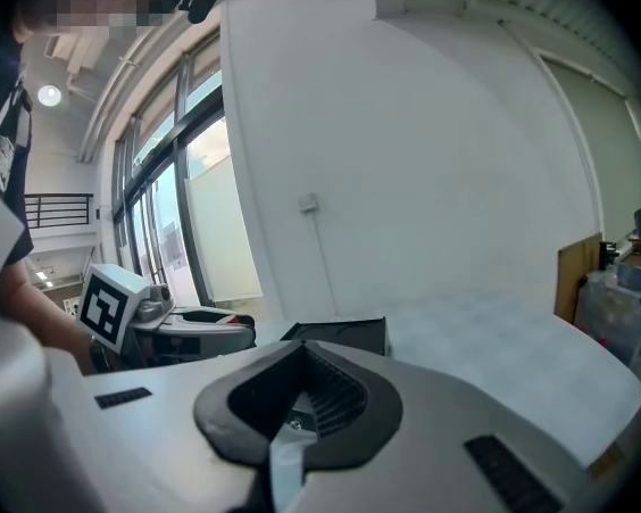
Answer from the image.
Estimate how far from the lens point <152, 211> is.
1.57 meters
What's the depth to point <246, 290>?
1.34 meters
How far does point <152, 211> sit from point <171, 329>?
2.51 meters
